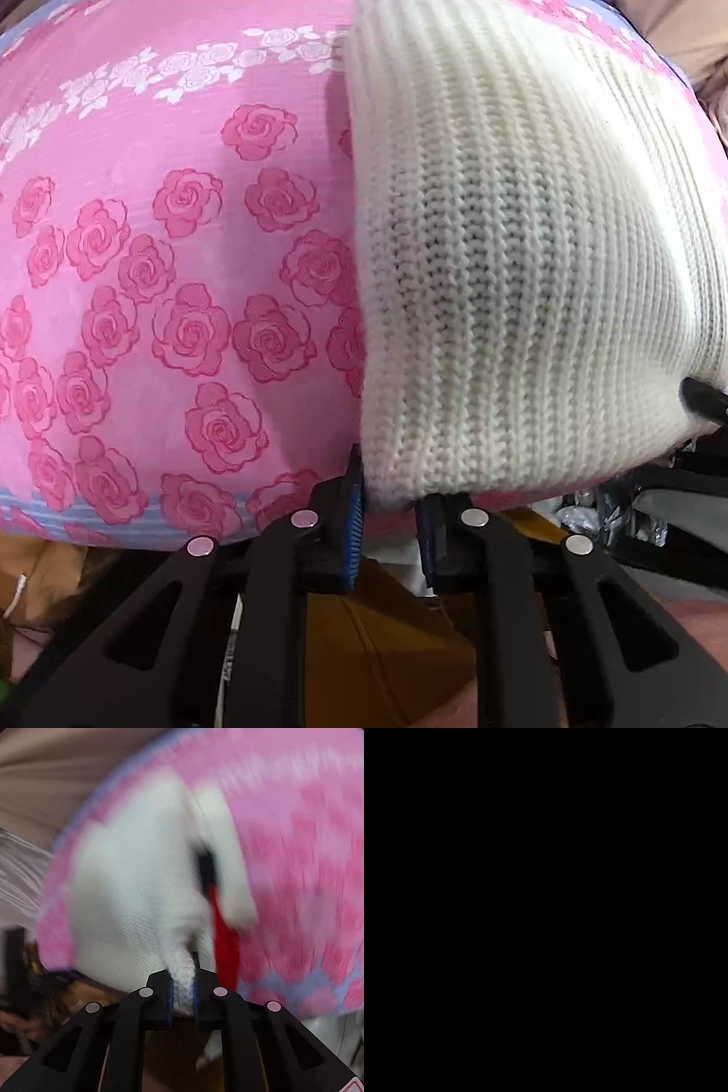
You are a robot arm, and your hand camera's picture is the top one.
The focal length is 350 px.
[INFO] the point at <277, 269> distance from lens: 131mm.
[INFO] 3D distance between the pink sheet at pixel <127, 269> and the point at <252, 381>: 77mm.
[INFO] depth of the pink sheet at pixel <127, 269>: 119mm.
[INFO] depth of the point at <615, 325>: 96mm.
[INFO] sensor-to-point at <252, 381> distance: 127mm.
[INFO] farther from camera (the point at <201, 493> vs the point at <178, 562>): The point at <201, 493>.
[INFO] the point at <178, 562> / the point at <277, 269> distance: 108mm.
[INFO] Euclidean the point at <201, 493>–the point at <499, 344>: 124mm.
